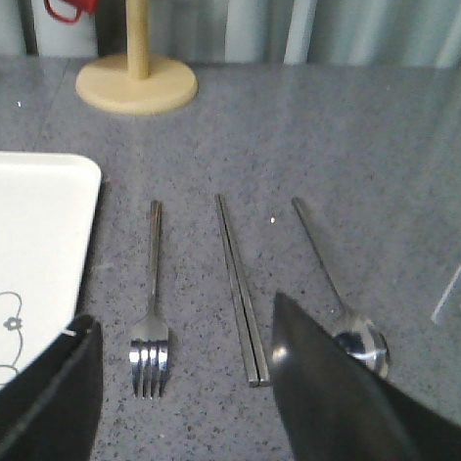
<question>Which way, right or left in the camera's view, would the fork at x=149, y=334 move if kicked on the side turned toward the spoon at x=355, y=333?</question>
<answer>Left</answer>
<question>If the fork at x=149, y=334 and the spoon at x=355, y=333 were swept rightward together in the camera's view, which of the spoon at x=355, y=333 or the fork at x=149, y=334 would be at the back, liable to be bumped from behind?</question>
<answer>The fork</answer>
